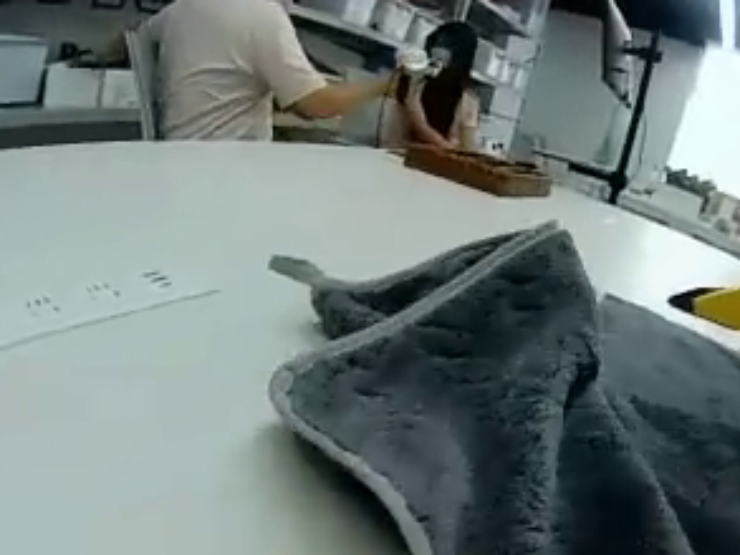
What is the depth separation between the surface at (650, 374) and the surface at (1, 205), the farther of the two? Use cm.
It's 7.9 cm deeper.
Report the point-to-point distance between the surface at (592, 215) and the surface at (1, 205). Use cm.
Approximately 118.1 cm.
Guess how far the surface at (21, 483) is from the lens. Use cm.
Roughly 15.0 cm from the viewpoint.
quick check: the surface at (592, 215) or the surface at (685, 218) closer to cam?
the surface at (592, 215)
Which of the surface at (599, 235) and the surface at (256, 309) is at the front, depth-wise?
The nearer one is the surface at (256, 309).
